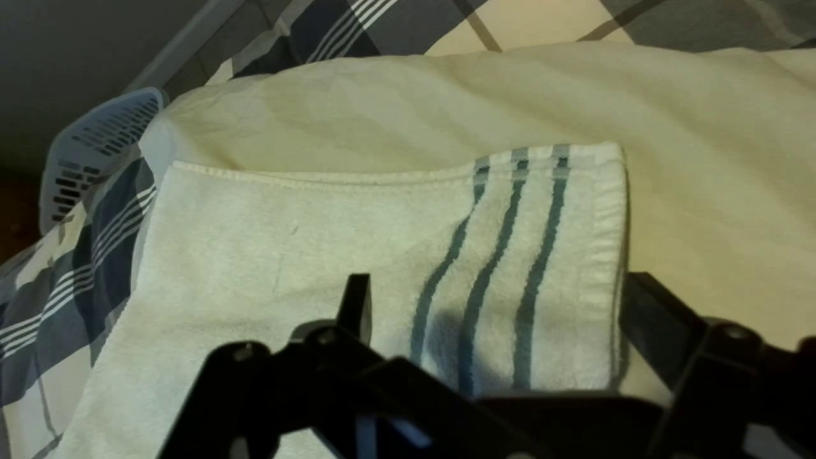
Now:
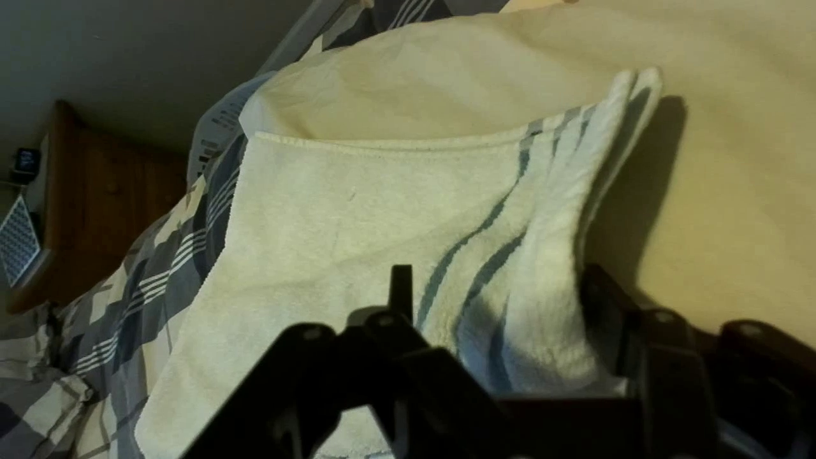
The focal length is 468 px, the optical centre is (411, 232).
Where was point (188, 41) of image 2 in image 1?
[40, 48]
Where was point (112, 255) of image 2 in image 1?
out of view
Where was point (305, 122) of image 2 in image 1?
[229, 151]
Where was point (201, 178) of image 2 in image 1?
[79, 207]
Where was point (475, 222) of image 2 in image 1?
[441, 252]
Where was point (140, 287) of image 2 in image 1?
[1, 337]
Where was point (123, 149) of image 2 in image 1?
out of view
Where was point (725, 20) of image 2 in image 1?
[636, 80]
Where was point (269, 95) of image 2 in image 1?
[180, 121]
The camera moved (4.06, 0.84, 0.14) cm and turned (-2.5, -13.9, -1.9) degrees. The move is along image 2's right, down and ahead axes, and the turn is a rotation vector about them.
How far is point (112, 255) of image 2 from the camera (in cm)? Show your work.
In image 1: out of view, so can't triangulate
Estimated depth ≈ 150.8 cm
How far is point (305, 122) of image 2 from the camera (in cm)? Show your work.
In image 1: (229, 151)
Lens distortion: small
Corrected for the turn = (229, 151) rotated by (2.5, 13.9, 1.9) degrees = (353, 131)
Parallax in x = 353 - 305 = 48 px
Pixels from centre = 353 - 411 = -58 px
Depth = (focal length × move right - pixels from centre × move ahead) / parallax = (468 × 4.06 - (-58) × 0.14) / 48 = (1900.08 - (-8.12)) / 48 = 1908.2 / 48 = 39.8 cm
